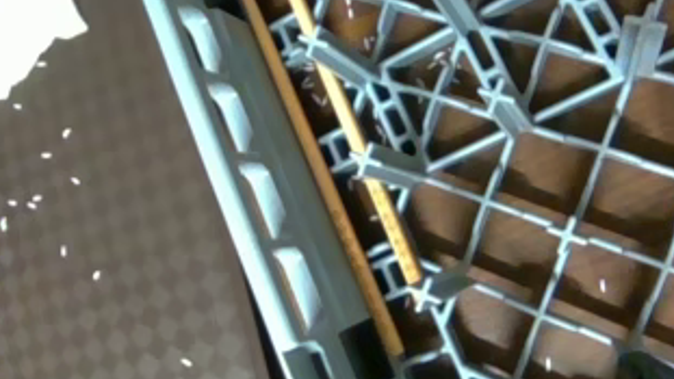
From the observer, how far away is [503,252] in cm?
33.5

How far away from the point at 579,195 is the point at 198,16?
189 mm

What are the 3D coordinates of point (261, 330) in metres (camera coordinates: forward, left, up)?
(0.375, 0.041, -0.074)

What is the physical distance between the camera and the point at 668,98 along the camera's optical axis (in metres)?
0.313

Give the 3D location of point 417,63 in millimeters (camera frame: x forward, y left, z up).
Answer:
(346, -38, 62)

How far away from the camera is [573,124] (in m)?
0.323

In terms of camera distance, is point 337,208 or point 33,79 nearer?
point 337,208

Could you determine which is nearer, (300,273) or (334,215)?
(300,273)

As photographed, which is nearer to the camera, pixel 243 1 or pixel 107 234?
pixel 243 1

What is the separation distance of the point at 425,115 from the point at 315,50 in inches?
2.94

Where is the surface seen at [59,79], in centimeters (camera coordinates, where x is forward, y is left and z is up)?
(42.6, 17.5, 7.0)

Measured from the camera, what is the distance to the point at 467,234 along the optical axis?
34.0cm

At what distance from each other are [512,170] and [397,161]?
2.07 inches

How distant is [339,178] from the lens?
35.2 centimetres

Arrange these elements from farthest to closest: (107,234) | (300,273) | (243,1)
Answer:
(107,234) → (243,1) → (300,273)

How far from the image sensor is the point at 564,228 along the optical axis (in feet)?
1.036

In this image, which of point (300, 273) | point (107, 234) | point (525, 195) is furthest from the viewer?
point (107, 234)

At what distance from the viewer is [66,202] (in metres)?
0.420

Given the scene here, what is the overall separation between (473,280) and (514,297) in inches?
0.75

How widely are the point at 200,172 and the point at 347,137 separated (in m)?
0.096

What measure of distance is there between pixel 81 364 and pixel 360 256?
0.193m

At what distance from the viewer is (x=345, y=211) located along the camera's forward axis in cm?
34.4

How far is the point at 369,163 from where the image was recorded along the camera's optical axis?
333mm
